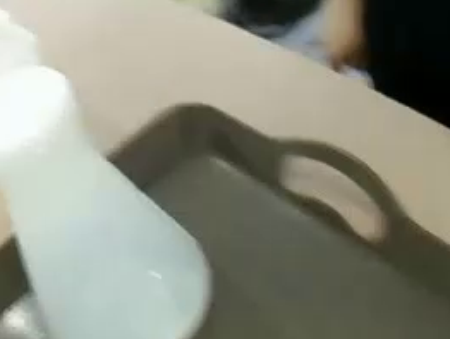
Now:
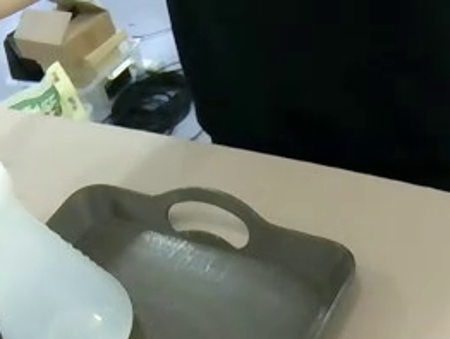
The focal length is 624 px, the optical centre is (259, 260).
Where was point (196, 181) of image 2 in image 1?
[327, 134]
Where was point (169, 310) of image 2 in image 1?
[257, 297]
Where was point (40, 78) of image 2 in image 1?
out of view
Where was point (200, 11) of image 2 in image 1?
out of view
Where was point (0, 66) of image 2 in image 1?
out of view
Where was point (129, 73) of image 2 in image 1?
out of view
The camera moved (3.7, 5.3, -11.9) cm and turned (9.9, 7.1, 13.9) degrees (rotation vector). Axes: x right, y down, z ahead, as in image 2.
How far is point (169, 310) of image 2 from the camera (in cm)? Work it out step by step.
Same point in image 1: (257, 297)
Lens distortion: small
Without the rotation = (257, 297) rotated by (-9.9, -7.1, -13.9) degrees = (201, 416)
Shift in y = 416 − 310 = 106 px
Pixels from centre = 416 − 260 = 156 px
Depth = (focal length × move down − pixels from centre × move ahead) / shift = (624 × 5.3 − 156 × (-11.9)) / 106 = (3307.2 − (-1856.4)) / 106 = 5163.6 / 106 = 48.7 cm
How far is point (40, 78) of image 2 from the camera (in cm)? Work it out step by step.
Same point in image 1: out of view, so can't triangulate
Depth ≈ 230.4 cm
